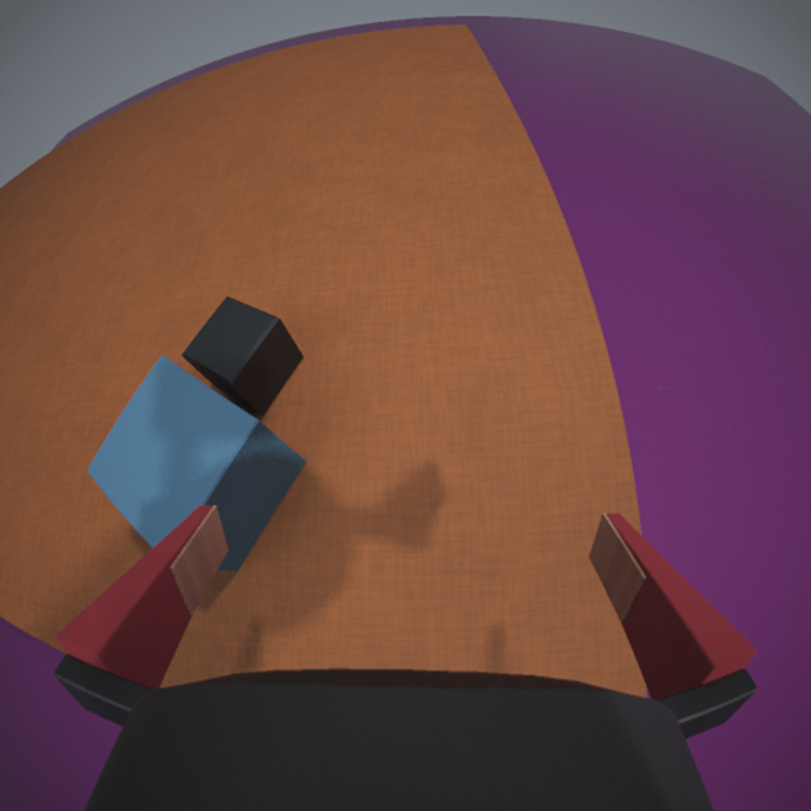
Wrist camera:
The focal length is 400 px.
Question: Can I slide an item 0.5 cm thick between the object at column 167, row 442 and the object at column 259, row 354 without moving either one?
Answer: yes

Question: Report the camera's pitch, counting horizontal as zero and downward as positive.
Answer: 66 degrees

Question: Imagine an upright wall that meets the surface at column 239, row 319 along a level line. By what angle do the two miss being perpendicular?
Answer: 0 degrees

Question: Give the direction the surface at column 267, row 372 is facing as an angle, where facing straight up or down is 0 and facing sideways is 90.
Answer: 90 degrees

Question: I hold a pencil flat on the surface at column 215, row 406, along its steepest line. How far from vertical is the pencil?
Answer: 90 degrees

